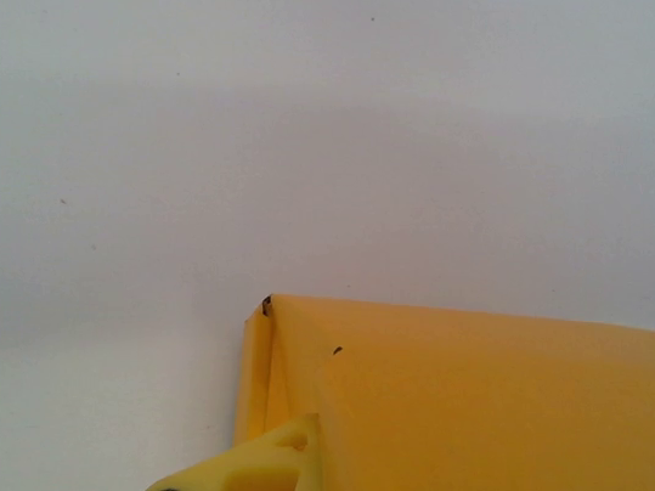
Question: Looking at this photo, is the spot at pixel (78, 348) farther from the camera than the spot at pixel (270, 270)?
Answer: No

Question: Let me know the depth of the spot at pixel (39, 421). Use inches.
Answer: The depth is 6.9 inches.

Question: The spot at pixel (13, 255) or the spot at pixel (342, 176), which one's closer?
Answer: Should be the spot at pixel (13, 255).

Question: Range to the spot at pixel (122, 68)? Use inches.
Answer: I'd estimate 9.1 inches.

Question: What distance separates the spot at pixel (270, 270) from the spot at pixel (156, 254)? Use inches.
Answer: My estimate is 2.0 inches.

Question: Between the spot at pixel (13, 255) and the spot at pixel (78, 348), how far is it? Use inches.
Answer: roughly 1.8 inches

